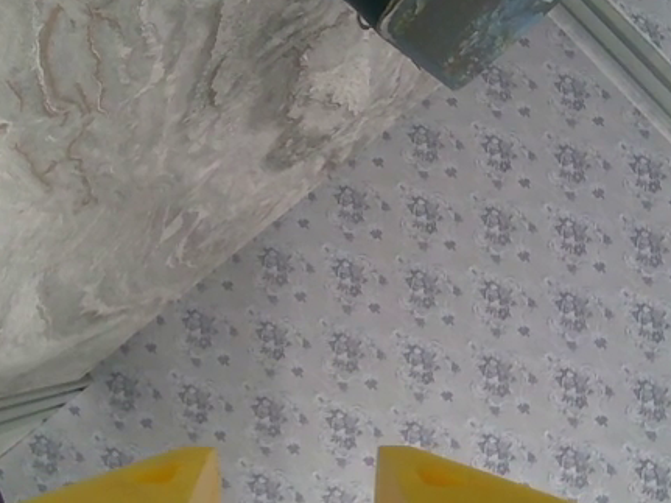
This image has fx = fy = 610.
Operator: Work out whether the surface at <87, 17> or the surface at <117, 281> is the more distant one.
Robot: It would be the surface at <117, 281>.
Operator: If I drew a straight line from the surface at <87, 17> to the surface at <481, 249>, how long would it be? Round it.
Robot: Looks like 61 cm.
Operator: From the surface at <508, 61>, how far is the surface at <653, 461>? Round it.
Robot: It comes to 49 cm.
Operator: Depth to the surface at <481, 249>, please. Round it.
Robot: 73 cm.
